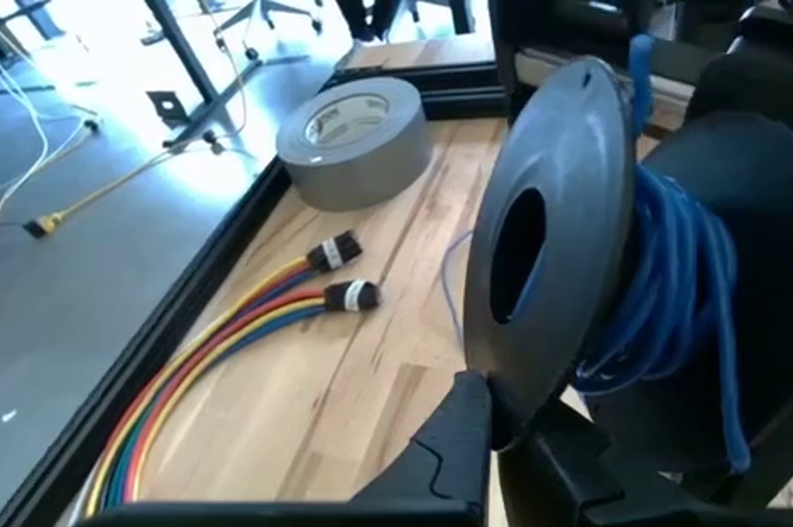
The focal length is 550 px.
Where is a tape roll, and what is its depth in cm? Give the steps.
Location: (352, 141)
Edge pixels: (287, 167), (425, 121)
Apparent size = sqrt((425 - 287)^2 + (167 - 121)^2) = 145 px
Real size: about 12.6 cm
Distance from the camera = focal length * real size / apparent size = 550 * 12.6 / 145 = 47.8 cm
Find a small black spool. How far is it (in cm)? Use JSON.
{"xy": [736, 157], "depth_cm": 10.2}
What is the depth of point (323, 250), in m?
0.425
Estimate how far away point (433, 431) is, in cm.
7.7
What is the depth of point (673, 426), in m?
0.106
